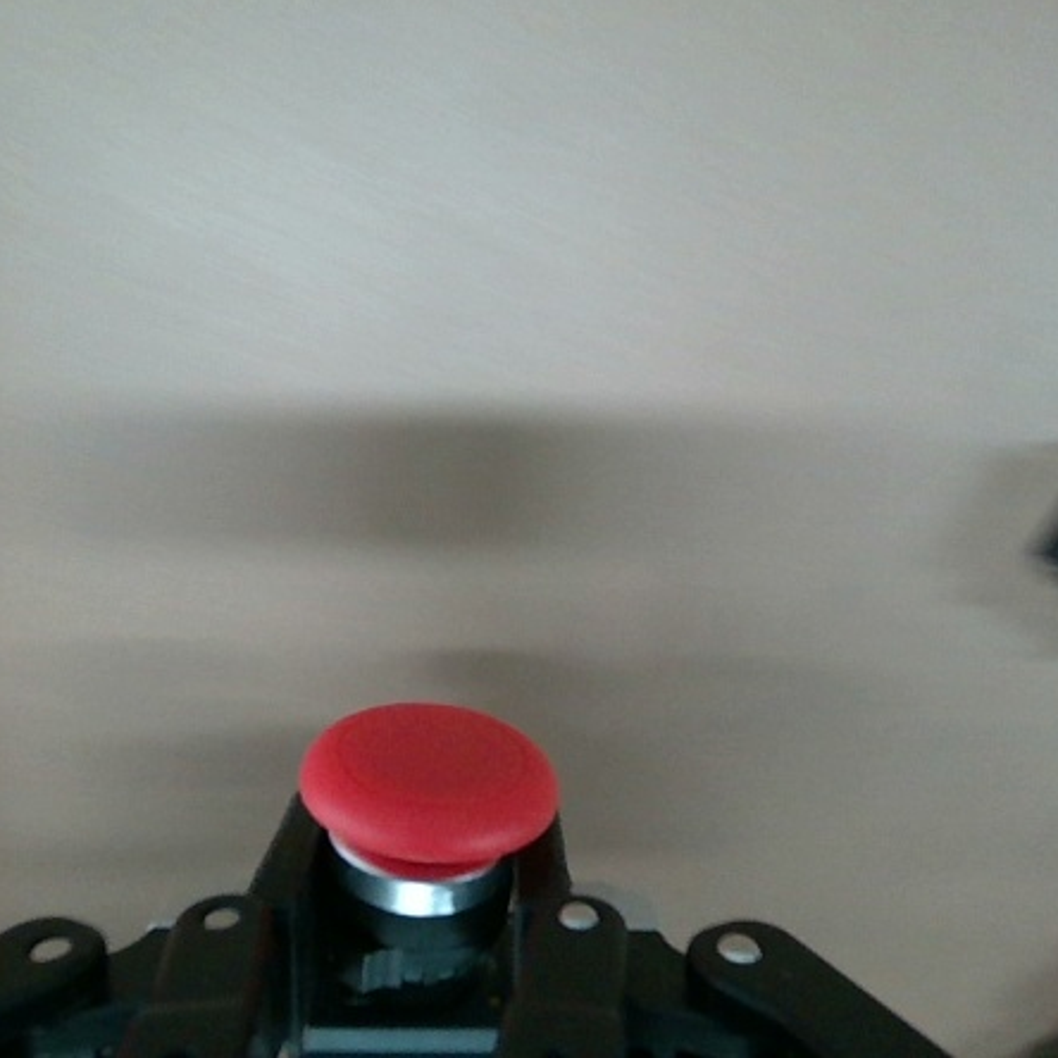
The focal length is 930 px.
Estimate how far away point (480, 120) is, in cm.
19.0
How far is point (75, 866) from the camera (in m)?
0.218
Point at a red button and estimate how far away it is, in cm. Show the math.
Pixel: (427, 789)
Edge pixels: (301, 791), (556, 791)
Apparent span = 556 − 301 = 255 px
Actual span ≈ 3.5 cm
Depth = focal length × actual span / apparent span = 930 × 3.5 / 255 = 12.8 cm
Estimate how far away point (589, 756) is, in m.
0.221
